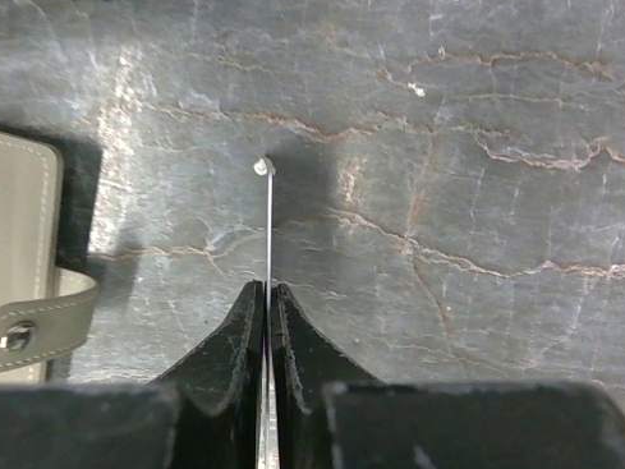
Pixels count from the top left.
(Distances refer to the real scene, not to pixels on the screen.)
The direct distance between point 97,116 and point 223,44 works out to two inches.
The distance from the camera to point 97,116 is six inches.
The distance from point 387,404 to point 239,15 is six inches.
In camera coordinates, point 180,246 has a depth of seven inches.
